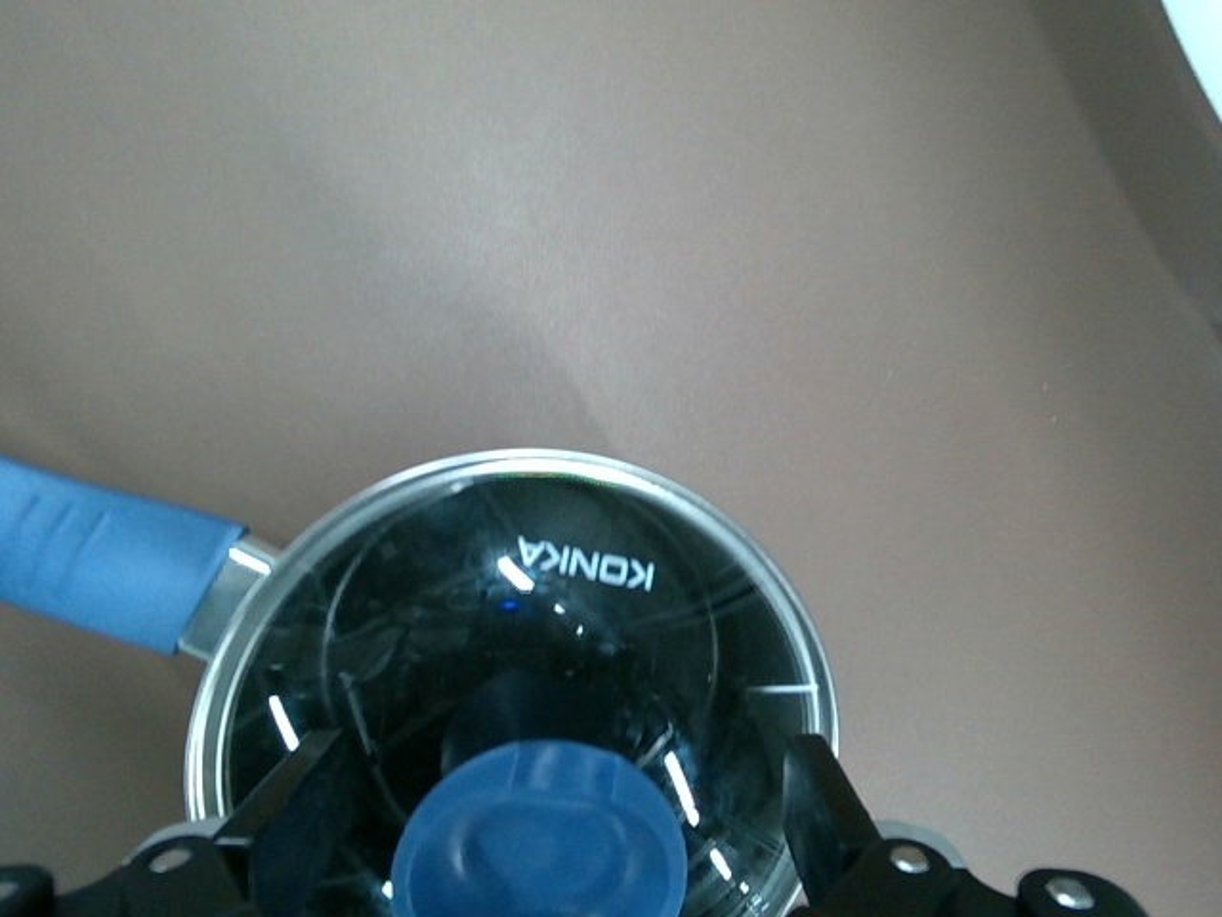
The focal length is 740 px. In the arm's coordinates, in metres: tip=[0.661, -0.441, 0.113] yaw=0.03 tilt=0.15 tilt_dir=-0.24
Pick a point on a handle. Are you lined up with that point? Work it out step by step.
Handle: pixel (107, 562)
Where the gripper would land: (570, 746)
Error right in the image ≈ -0.110 m
Error up in the image ≈ 0.038 m
Image right, in the arm's axes = (cos(yaw), sin(yaw)) = (cos(0.03), sin(0.03)) = (1.000, 0.030)
Image up, in the arm's axes = (-sin(yaw), cos(yaw)) = (-0.030, 1.000)
Move = error right × image right + error up × image up = -0.110 × (1.000, 0.030) + 0.038 × (-0.030, 1.000) = (-0.111, 0.035) m
Target = tip + move = (0.661, -0.441) + (-0.111, 0.035) = (0.550, -0.406) m
Distance to move = √((-0.111)² + 0.035²) = 0.116 m
Lined up (within 0.02 m)? 0.116 ≥ 0.02, so no
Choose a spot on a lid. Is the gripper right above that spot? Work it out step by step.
Lid: pixel (493, 600)
Where the gripper would land: (570, 746)
Error right in the image ≈ -0.016 m
Error up in the image ≈ 0.021 m
Image right, in the arm's axes = (cos(yaw), sin(yaw)) = (cos(0.03), sin(0.03)) = (1.000, 0.030)
Image up, in the arm's axes = (-sin(yaw), cos(yaw)) = (-0.030, 1.000)
Move = error right × image right + error up × image up = -0.016 × (1.000, 0.030) + 0.021 × (-0.030, 1.000) = (-0.017, 0.021) m
Target = tip + move = (0.661, -0.441) + (-0.017, 0.021) = (0.644, -0.420) m
Distance to move = √((-0.017)² + 0.021²) = 0.027 m
Lined up (within 0.02 m)? 0.027 ≥ 0.02, so no
